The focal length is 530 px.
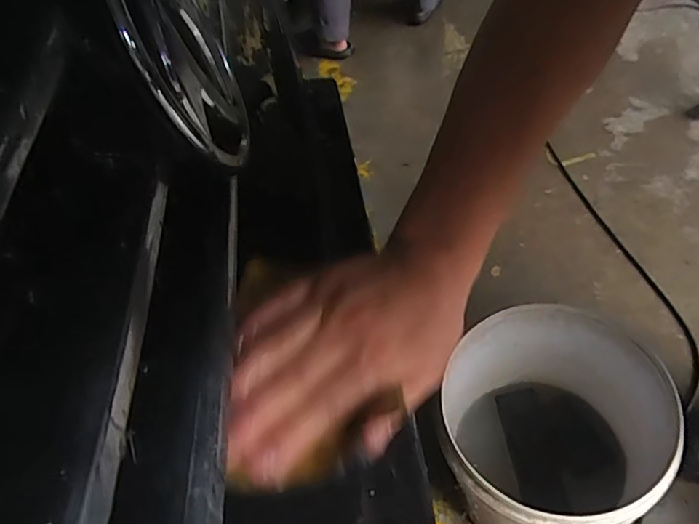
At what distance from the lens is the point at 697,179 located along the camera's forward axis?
143.3 cm

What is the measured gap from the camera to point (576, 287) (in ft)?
4.220

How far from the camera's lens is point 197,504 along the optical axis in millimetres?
213

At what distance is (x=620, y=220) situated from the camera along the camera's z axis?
1356mm

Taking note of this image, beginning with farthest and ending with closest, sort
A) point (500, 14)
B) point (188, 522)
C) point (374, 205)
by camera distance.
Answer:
point (374, 205)
point (500, 14)
point (188, 522)

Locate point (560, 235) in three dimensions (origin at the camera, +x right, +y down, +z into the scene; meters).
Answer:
(0.522, -0.063, 1.302)

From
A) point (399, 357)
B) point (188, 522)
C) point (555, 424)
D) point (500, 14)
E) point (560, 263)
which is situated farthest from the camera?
point (560, 263)

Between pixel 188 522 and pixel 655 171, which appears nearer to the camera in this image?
pixel 188 522

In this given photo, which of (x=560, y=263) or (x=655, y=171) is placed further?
(x=655, y=171)

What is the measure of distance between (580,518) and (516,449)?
30.8 cm

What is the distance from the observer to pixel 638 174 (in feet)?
4.853

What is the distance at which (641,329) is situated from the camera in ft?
3.812

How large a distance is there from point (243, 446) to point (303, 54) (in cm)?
187.1

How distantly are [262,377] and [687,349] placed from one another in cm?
113.7

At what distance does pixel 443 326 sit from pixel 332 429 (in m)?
0.091

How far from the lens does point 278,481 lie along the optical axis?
0.257 m

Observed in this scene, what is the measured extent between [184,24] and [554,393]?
0.871 m

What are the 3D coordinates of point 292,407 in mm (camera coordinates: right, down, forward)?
(-29, 75, 272)

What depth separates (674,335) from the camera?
113.5 centimetres

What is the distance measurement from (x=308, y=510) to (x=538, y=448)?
77.4 centimetres

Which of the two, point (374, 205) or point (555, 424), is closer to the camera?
point (555, 424)

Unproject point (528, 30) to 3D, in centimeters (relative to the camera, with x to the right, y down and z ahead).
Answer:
(11.5, -14.7, 34.5)

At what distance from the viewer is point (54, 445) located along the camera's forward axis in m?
0.168
